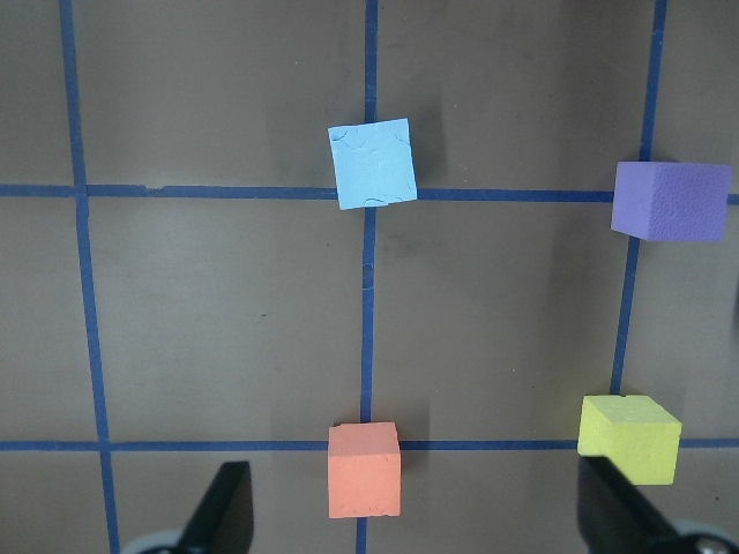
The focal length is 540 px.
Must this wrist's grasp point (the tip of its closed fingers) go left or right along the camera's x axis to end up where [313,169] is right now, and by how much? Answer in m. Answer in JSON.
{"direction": "left", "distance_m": 0.061}

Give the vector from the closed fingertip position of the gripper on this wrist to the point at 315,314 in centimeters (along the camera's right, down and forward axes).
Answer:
(-6.2, -2.4, 31.8)

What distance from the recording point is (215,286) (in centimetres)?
47.0

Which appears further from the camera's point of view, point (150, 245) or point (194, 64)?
point (150, 245)

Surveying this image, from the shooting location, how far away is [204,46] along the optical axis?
0.43 metres

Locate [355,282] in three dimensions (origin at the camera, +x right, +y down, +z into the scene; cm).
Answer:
(-1.5, 0.5, 47.3)

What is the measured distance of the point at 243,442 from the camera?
1.649 ft

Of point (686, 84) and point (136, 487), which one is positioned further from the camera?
point (136, 487)

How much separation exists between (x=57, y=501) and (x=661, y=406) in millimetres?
583

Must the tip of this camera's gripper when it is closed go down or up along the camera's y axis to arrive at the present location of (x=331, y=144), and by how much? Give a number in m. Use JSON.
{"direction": "up", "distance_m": 0.154}

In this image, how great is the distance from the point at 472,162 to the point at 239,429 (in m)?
0.32

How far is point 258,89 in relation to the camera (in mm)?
436

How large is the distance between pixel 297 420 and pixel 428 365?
133 millimetres

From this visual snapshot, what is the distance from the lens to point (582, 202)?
465mm

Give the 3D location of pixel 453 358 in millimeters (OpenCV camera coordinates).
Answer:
(74, 75, 492)

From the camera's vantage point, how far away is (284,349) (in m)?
0.48

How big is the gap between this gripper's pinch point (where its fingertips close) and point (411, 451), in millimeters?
368

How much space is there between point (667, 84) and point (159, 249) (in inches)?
17.74

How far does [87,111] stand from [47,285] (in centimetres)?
15.3

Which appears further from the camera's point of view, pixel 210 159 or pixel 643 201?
pixel 210 159

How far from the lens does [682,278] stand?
484 mm

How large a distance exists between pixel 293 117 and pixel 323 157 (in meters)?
0.04

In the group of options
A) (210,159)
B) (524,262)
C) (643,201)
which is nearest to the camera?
(643,201)

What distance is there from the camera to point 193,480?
20.07 inches

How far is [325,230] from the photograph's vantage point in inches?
18.21

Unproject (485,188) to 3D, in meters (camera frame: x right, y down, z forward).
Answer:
(0.097, -0.076, 0.460)

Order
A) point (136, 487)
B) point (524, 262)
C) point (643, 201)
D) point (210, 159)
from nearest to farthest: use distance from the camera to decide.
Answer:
point (643, 201) → point (210, 159) → point (524, 262) → point (136, 487)
